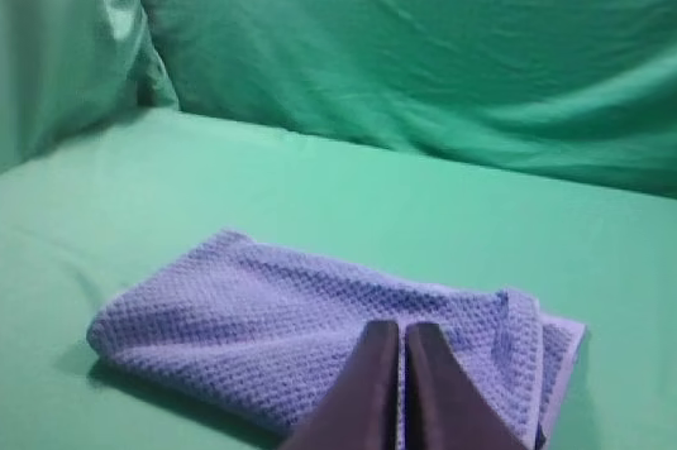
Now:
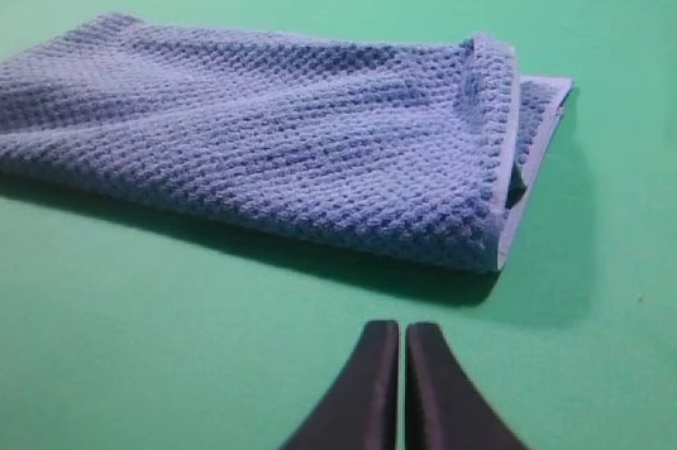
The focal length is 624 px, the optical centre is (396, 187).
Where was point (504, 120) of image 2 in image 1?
[530, 388]
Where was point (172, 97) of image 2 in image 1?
[273, 320]
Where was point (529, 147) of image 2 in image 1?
[549, 396]
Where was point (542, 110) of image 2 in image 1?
[560, 358]
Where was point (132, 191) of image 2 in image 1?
[246, 413]
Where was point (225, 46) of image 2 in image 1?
[313, 273]
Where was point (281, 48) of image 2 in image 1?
[358, 283]
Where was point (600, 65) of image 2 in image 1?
[608, 307]
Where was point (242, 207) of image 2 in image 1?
hidden
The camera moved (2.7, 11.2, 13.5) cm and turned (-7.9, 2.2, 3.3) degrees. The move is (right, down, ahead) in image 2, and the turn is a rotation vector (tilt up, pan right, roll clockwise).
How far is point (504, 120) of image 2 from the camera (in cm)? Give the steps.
Match in image 1: (530, 388)
Lens distortion: small
With the camera's turn undone = (530, 388) rotated by (7.9, -2.2, -3.3) degrees = (510, 288)
Disparity in y = 288 - 120 = 168 px
Pixels from centre = 288 - 187 = 101 px
Depth = (focal length * move down - pixels from centre * move ahead) / disparity = (624 * 11.2 - 101 * 13.5) / 168 = (6988.8 - 1363.5) / 168 = 5625.3 / 168 = 33.5 cm
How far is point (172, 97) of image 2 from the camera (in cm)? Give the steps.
Match in image 1: (273, 320)
Lens distortion: small
With the camera's turn undone = (273, 320) rotated by (7.9, -2.2, -3.3) degrees = (256, 240)
Disparity in y = 240 - 97 = 143 px
Pixels from centre = 240 - 187 = 53 px
Depth = (focal length * move down - pixels from centre * move ahead) / disparity = (624 * 11.2 - 53 * 13.5) / 143 = (6988.8 - 715.5) / 143 = 6273.3 / 143 = 43.9 cm
